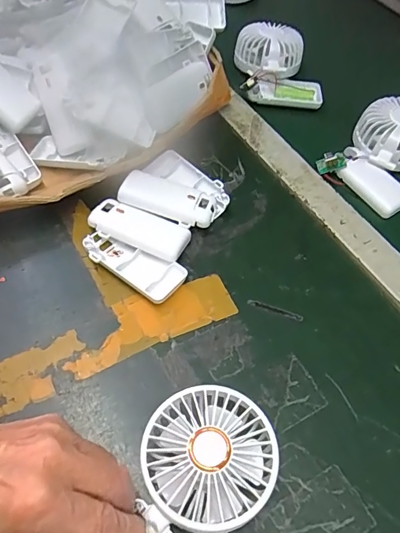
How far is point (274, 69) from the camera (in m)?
0.523
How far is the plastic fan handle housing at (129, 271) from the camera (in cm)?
38.5
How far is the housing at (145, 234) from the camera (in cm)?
40.1
